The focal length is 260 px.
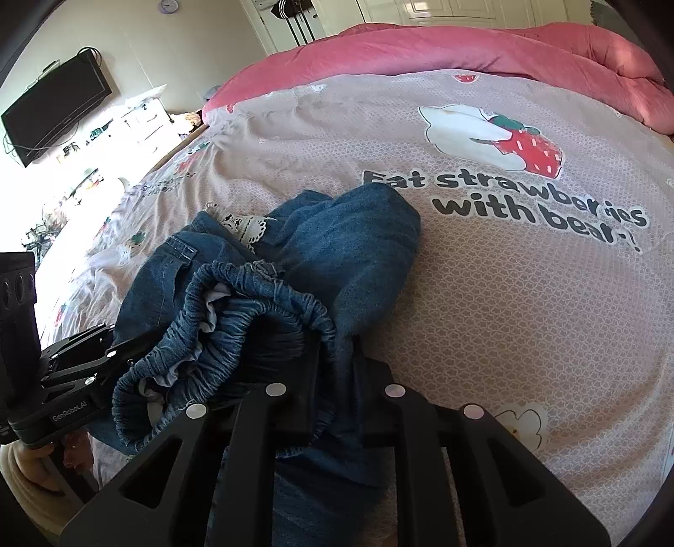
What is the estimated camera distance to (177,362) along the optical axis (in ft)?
0.320

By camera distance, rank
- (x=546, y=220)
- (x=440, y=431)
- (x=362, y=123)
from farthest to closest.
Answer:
(x=362, y=123), (x=546, y=220), (x=440, y=431)

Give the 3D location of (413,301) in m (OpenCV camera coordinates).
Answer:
(0.039, 0.012, 0.125)

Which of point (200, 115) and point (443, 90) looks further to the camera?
point (200, 115)

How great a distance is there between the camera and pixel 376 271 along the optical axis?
10.6 cm

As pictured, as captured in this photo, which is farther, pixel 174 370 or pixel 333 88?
pixel 333 88

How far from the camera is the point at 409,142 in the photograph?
211 millimetres

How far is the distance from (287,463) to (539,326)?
0.127 metres

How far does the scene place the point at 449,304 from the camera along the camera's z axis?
0.118m

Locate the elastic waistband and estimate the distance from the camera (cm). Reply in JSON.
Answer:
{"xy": [253, 320], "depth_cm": 10.5}

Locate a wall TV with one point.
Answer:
(55,110)

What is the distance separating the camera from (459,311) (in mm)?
114

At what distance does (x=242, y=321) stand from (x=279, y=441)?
54 mm

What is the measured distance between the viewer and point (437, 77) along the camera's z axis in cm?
30.9

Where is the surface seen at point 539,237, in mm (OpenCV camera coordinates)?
(123, -24, 118)

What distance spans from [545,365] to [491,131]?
0.216 m

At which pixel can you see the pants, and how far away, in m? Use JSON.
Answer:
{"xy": [358, 227], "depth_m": 0.115}

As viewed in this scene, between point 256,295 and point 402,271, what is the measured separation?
0.064 metres

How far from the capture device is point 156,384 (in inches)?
4.05

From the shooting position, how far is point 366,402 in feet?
0.242
